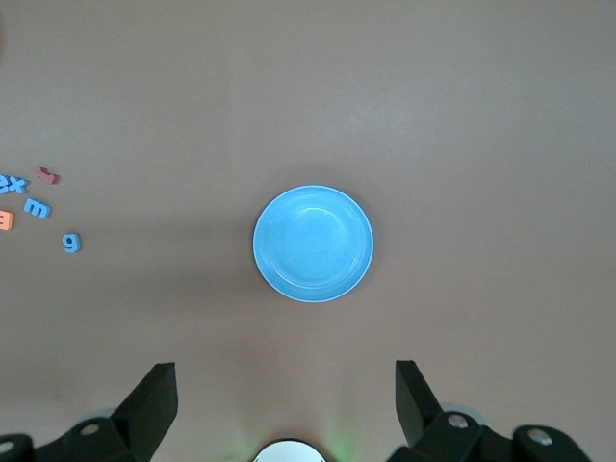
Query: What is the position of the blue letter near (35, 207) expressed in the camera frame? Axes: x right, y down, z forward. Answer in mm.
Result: [-466, -43, 625]
